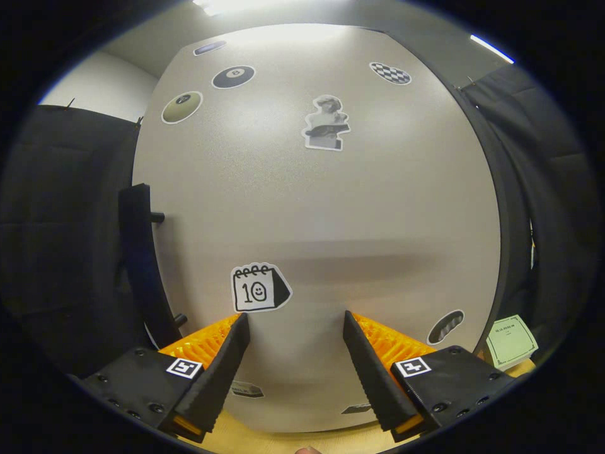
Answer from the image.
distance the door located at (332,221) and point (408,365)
About 12.2 centimeters
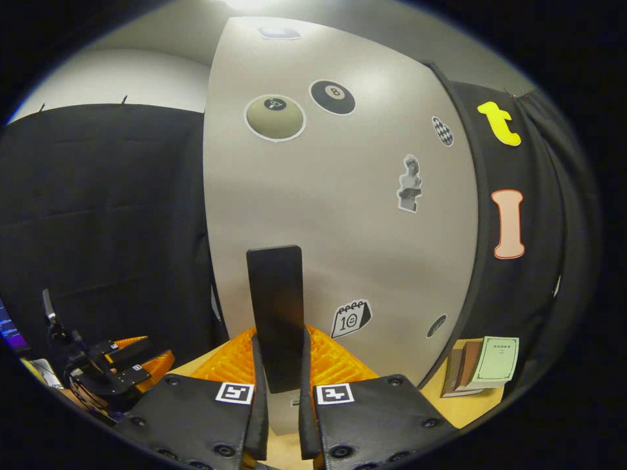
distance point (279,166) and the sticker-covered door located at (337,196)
About 5.3 centimeters
